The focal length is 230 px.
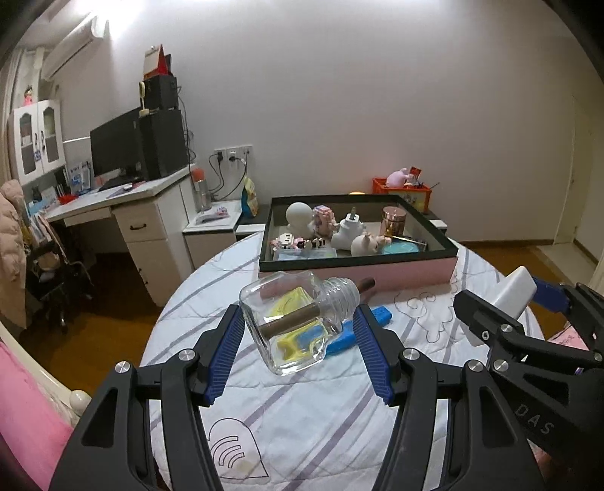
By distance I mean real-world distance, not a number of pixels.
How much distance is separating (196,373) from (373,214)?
46.8 cm

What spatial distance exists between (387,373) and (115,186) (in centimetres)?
164.5

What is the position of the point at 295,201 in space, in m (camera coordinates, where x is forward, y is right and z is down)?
(0.467, -0.002, -0.097)

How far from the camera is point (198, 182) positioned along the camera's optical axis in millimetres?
1242

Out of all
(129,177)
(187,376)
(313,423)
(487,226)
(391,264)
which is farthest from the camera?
(487,226)

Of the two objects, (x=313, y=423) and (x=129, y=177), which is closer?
(x=313, y=423)

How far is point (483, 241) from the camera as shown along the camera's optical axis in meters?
1.574

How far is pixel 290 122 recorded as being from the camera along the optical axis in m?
1.197

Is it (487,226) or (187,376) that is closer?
(187,376)

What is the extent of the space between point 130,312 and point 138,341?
282 mm

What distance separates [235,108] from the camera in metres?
1.144

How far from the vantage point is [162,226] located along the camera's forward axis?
955 mm

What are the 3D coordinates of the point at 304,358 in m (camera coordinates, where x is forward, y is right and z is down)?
(0.103, 0.004, 0.053)

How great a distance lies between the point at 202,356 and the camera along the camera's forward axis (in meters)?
0.073

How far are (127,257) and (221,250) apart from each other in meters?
1.292

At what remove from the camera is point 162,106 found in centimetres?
89.0

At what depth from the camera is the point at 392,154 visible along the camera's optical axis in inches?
50.27
